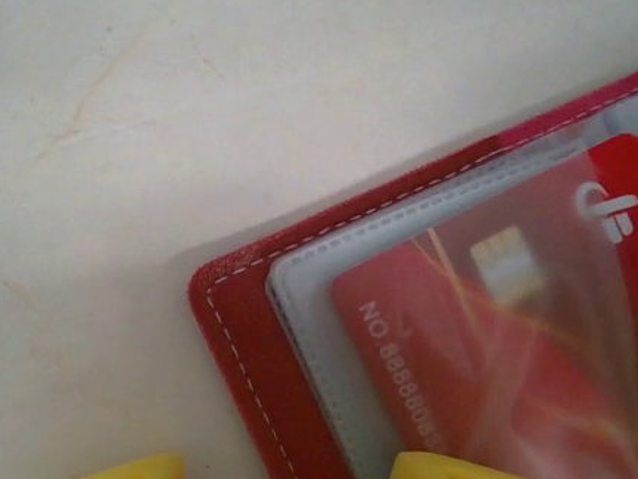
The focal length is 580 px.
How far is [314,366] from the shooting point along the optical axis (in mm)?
84

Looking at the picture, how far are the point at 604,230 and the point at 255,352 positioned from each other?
0.180 ft

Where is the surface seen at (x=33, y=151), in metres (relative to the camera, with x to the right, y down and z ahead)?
(-0.042, -0.013, 0.083)

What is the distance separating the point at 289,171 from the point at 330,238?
12 mm

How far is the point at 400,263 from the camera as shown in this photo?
0.273 feet

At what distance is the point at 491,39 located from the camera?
97 millimetres

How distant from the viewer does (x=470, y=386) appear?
0.083 meters

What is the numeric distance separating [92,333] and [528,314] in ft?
0.210

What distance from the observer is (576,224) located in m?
0.087

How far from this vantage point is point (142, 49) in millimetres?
86

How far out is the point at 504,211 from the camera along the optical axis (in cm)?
8.6

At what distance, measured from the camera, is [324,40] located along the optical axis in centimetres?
9.1

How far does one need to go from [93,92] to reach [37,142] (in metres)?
0.011

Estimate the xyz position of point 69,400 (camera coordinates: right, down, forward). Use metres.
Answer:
(-0.037, 0.024, 0.083)

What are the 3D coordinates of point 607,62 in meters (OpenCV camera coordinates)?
(0.048, -0.030, 0.101)

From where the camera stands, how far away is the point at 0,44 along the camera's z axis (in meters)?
0.082

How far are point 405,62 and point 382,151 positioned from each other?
15 millimetres

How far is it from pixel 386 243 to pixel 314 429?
0.030 m
